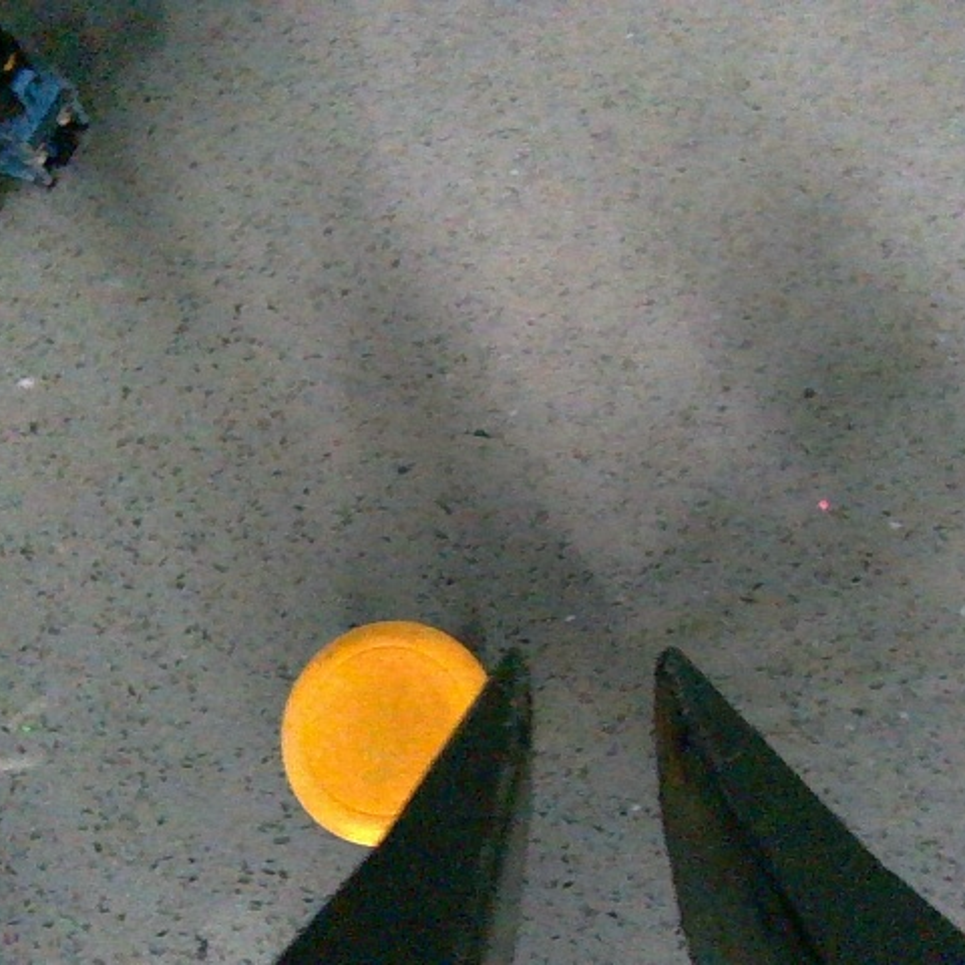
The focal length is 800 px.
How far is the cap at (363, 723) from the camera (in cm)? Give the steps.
Actual size ≈ 4.0 cm
Opposite edges: (305, 809), (430, 626)
Size in pixels = sqrt((430 - 305)^2 + (809 - 626)^2) = 222 px
Distance from the camera = focal length * actual size / size in pixels = 800 * 4.0 / 222 = 14.4 cm
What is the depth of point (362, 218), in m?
0.27
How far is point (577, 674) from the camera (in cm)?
21.3
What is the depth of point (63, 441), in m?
0.24
